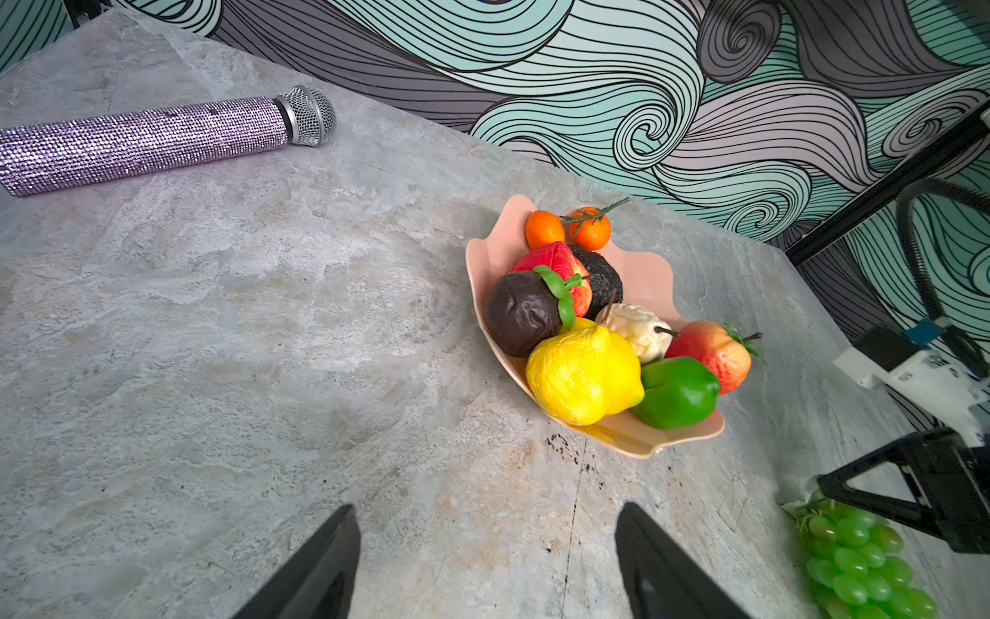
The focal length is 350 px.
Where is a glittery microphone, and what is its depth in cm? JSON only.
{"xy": [145, 142], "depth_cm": 26.2}
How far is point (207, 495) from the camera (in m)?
0.189
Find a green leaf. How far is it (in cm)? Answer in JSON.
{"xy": [564, 297], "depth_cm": 24.7}
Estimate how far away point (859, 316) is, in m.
0.665
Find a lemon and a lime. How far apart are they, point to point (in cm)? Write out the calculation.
Lemon: pixel (584, 375), depth ≈ 20.8 cm
Lime: pixel (677, 391), depth ≈ 24.8 cm
Gap in the image plane ≈ 7.9 cm
Depth gap = 24.8 − 20.8 = 4.0 cm
Straight-line distance = √(gap in the image plane² + depth gap²) = √(7.9² + 4.0²) = 8.9 cm
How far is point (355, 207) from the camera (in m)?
0.347
